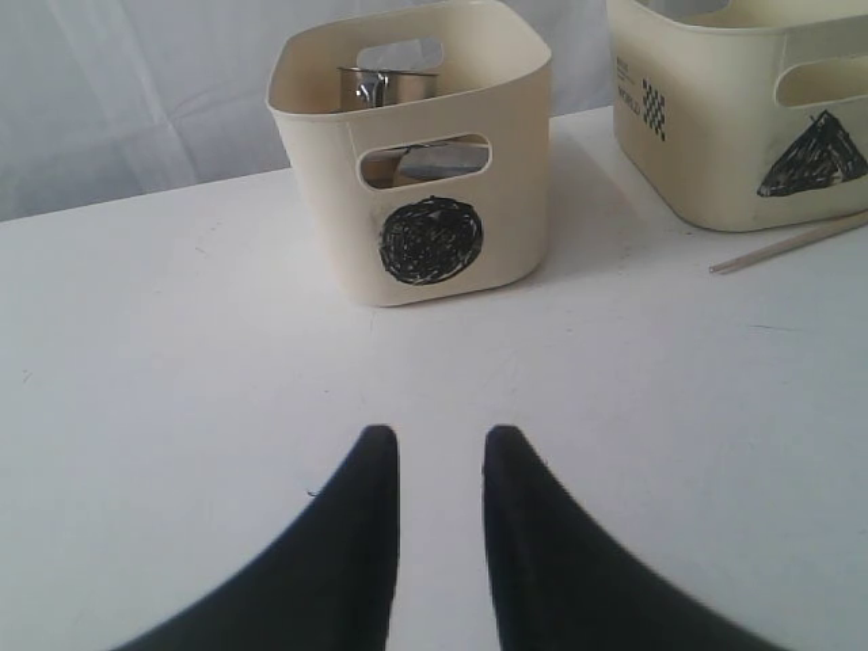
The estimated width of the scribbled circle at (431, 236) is 7 centimeters.
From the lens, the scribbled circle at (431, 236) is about 43 centimeters away.
